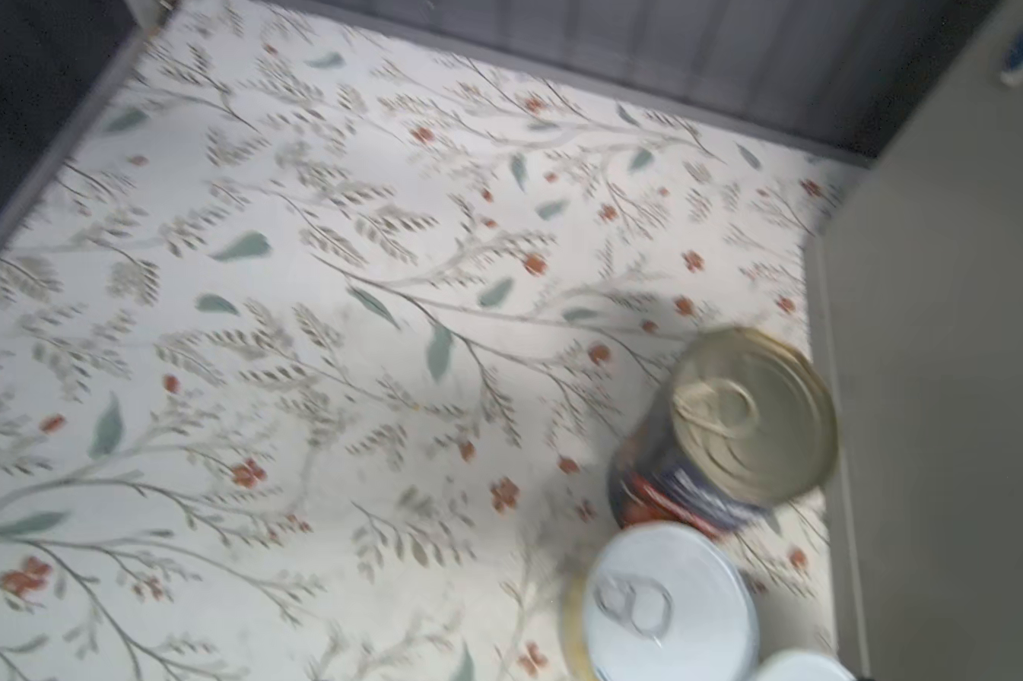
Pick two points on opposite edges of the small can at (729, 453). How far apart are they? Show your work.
Physical size ≈ 8.5 cm
Edge pixels: (682, 522), (799, 352)
Apparent size = √((799 − 682)² + (522 − 352)²) = 206 px
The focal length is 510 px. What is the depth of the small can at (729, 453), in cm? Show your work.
Depth = focal length × physical size / apparent size = 510 × 8.5 / 206 = 21.0 cm
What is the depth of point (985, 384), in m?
0.227
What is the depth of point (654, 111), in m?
0.430
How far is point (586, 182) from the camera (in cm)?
38.3
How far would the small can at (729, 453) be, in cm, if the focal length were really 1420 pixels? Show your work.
Depth = focal length × physical size / apparent size = 1420 × 8.5 / 206 = 58.6 cm
